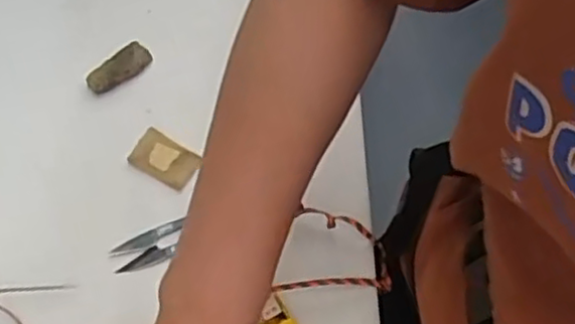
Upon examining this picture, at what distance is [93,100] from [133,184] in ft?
0.262

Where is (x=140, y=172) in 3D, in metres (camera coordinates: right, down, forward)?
(-0.105, 0.007, 0.503)

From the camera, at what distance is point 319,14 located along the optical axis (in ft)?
1.101

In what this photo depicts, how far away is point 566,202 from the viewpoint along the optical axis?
0.241m

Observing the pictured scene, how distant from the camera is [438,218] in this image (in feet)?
1.350

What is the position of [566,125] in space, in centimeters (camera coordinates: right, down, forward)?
(8.6, -1.1, 21.8)

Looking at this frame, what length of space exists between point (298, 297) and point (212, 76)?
0.636ft

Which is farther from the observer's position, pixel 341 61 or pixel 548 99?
pixel 341 61

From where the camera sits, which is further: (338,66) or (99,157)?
(99,157)

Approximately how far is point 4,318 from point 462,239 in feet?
0.933

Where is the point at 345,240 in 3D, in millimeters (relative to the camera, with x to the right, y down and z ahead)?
(40, 54, 489)

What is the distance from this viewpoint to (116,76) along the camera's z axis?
21.19 inches

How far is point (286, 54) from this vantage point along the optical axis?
0.329 m

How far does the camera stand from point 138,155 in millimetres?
506

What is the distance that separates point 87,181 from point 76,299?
0.087 meters

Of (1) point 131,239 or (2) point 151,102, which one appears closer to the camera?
(1) point 131,239

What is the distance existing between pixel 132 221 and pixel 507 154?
0.982ft

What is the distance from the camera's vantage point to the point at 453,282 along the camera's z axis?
378 millimetres

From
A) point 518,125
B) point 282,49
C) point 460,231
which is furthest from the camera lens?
point 460,231

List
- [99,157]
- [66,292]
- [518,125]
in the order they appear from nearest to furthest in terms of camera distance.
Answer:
[518,125]
[66,292]
[99,157]

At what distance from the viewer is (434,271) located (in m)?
0.397

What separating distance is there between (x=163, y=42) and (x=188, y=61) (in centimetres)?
2.6

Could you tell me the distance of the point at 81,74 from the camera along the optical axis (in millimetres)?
539
